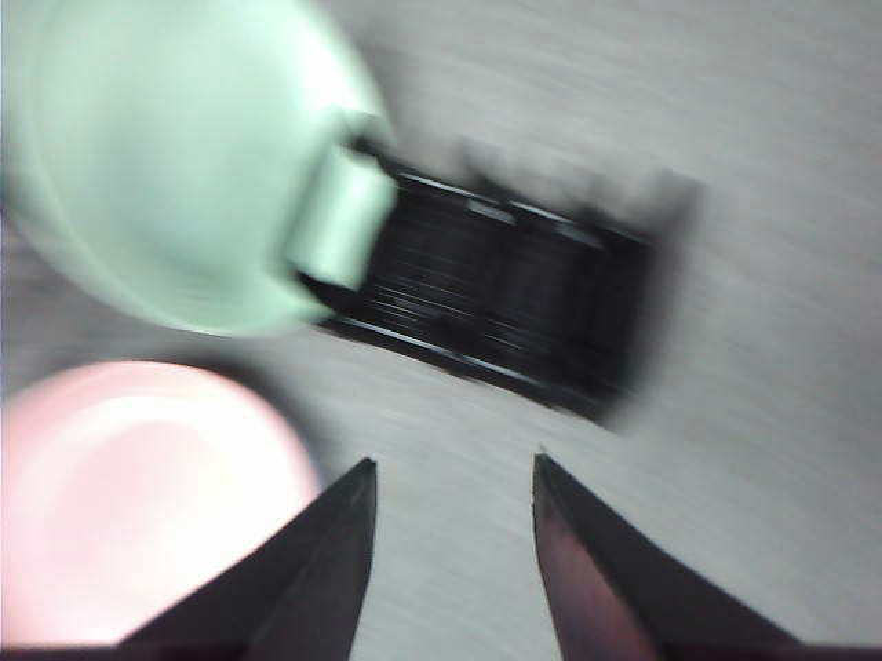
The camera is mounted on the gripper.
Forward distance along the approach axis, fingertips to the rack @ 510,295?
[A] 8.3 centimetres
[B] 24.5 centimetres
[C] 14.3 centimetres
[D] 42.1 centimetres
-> B
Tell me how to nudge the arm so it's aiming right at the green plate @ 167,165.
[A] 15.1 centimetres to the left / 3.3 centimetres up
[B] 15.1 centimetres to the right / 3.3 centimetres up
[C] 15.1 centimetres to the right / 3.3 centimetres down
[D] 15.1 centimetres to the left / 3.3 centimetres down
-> A
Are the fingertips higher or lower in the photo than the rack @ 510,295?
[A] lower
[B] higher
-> A
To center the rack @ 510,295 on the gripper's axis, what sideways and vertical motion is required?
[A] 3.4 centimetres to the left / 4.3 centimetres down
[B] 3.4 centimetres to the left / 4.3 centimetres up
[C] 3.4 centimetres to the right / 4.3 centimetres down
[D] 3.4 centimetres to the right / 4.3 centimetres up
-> C
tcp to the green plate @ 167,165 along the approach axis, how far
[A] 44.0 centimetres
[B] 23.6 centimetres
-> B
